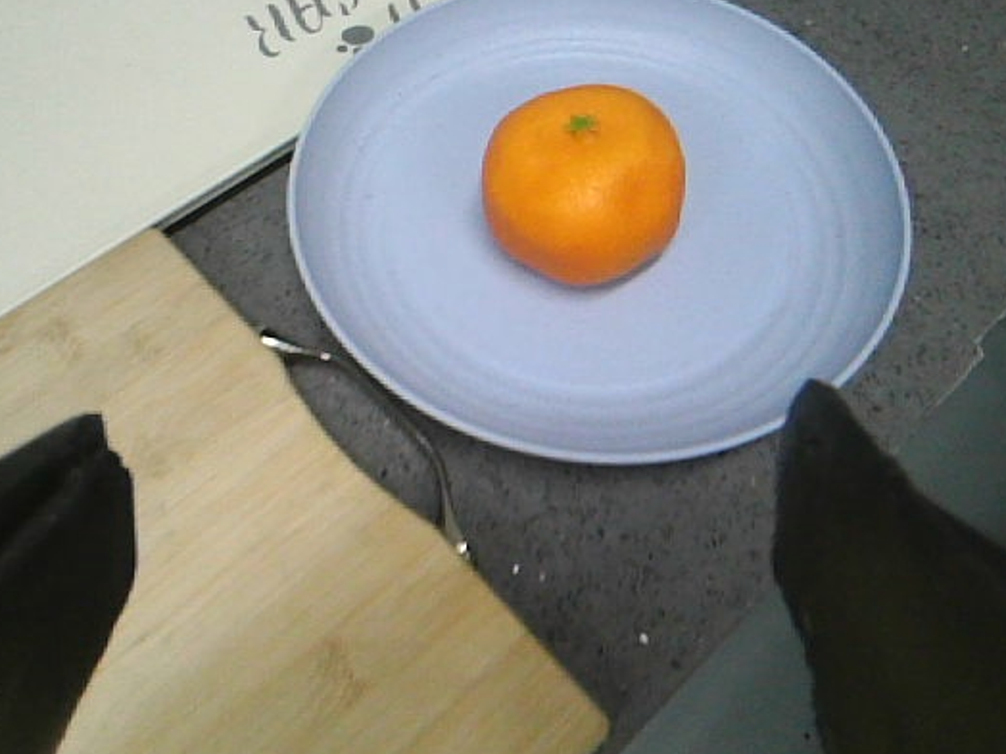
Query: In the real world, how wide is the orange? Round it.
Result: 7 centimeters
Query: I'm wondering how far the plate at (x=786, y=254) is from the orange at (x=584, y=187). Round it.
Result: 10 centimeters
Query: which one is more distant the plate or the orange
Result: the plate
